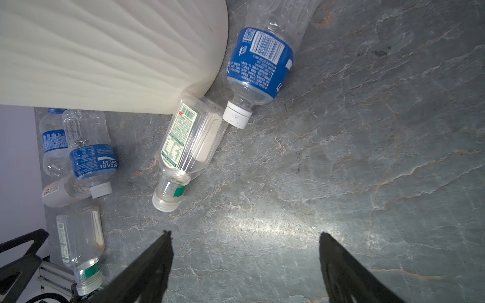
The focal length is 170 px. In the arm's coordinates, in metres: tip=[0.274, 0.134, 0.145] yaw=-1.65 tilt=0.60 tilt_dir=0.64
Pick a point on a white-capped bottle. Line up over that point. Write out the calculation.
White-capped bottle: pixel (197, 126)
Where the gripper would land: (286, 184)
Gap right in the picture ≈ -0.092 m
Gap up in the picture ≈ 0.068 m
Picture right, in the arm's axes = (cos(yaw), sin(yaw)) = (cos(-1.65), sin(-1.65)) = (-0.079, -0.997)
Picture up, in the arm's axes = (-sin(yaw), cos(yaw)) = (0.997, -0.079)
Move = gap right × picture right + gap up × picture up = -0.092 × (-0.079, -0.997) + 0.068 × (0.997, -0.079) = (0.075, 0.086) m
New position = tip + move = (0.274, 0.134) + (0.075, 0.086) = (0.349, 0.220) m
Distance to move = √(0.075² + 0.086²) = 0.114 m
Lined up before moving (within 0.02 m)? 0.114 ≥ 0.02, so no
